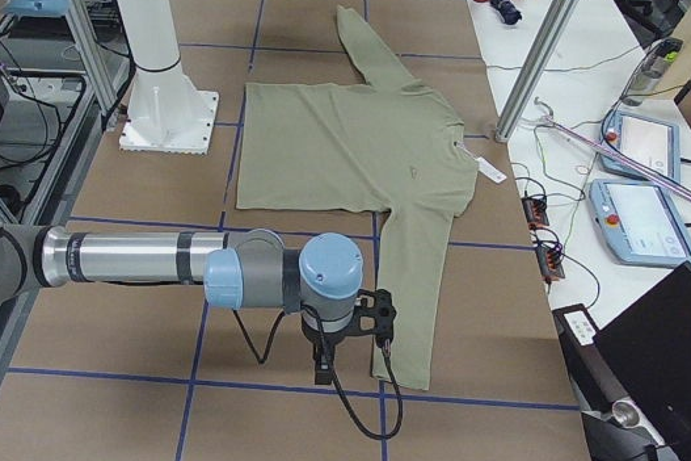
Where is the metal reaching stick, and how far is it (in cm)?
(569, 135), 160.5 cm
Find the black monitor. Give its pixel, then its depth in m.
(644, 369), 0.902 m
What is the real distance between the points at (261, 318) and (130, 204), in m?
0.494
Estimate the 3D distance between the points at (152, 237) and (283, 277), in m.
0.251
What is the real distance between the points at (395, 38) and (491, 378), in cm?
125.9
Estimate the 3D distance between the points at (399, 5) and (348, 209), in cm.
105.7
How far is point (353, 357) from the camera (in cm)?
105.4
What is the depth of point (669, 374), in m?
0.857
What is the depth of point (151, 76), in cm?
128.6
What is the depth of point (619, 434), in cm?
101.9
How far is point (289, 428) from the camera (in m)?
0.967
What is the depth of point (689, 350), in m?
0.806
